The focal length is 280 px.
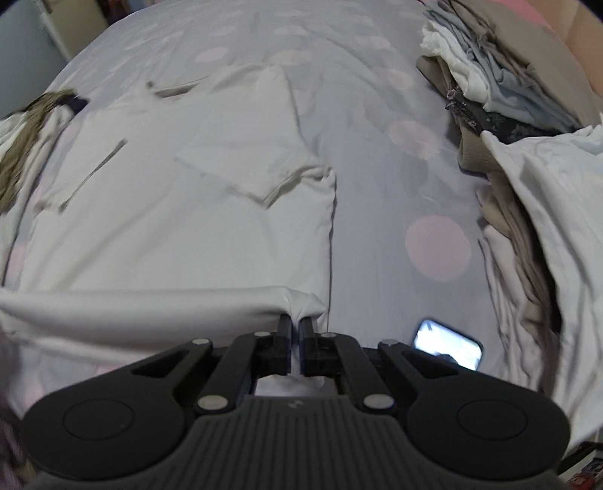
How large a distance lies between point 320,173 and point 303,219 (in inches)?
2.31

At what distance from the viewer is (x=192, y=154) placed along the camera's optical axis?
33.6 centimetres

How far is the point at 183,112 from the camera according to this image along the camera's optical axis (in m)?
0.380

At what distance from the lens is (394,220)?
27.6 cm

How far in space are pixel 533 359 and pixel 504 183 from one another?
0.571 ft

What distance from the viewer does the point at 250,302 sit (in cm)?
16.2

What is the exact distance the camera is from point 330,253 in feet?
0.883

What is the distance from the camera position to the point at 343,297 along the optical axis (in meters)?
0.250

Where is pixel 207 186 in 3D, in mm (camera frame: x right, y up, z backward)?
(-108, 77, -310)

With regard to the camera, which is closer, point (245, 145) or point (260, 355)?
point (260, 355)

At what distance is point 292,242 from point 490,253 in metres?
0.202

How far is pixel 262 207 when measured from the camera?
292mm

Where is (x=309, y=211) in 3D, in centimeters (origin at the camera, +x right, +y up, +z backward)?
(0.9, 4.3, -28.6)

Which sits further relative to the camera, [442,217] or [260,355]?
[442,217]

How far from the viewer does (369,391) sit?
6.6cm

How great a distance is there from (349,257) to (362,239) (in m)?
0.023

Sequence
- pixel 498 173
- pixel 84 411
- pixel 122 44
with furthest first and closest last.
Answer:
pixel 122 44
pixel 498 173
pixel 84 411

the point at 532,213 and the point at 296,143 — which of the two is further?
the point at 296,143

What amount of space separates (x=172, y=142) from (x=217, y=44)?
1.113 ft

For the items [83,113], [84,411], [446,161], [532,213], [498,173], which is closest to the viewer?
[84,411]

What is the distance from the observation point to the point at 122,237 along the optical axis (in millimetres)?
292

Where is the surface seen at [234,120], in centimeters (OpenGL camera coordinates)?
(-9.2, 18.4, -35.6)

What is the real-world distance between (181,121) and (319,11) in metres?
0.514
